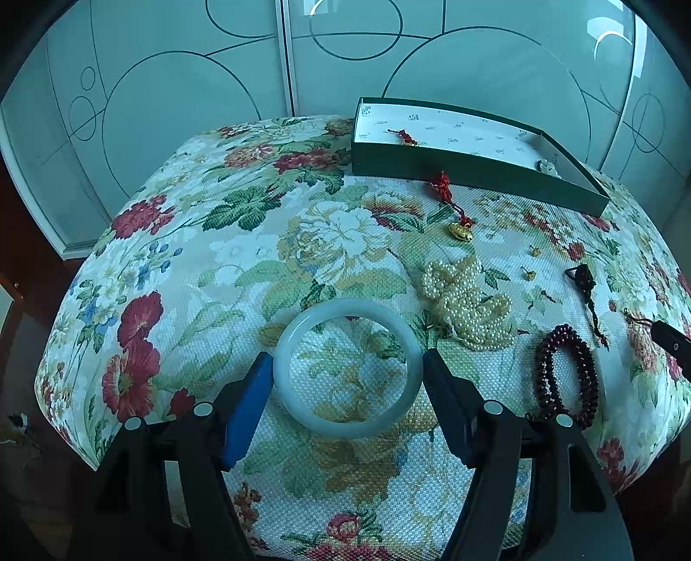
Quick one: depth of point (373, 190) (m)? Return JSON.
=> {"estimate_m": 0.227}
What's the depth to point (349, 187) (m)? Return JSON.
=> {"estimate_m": 0.230}
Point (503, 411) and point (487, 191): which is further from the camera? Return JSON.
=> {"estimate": "point (487, 191)"}
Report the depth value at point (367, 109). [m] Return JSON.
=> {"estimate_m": 0.349}
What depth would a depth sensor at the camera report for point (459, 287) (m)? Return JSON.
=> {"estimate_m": 0.152}
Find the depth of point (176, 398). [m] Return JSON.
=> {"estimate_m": 0.121}
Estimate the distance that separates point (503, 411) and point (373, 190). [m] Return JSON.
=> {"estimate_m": 0.206}
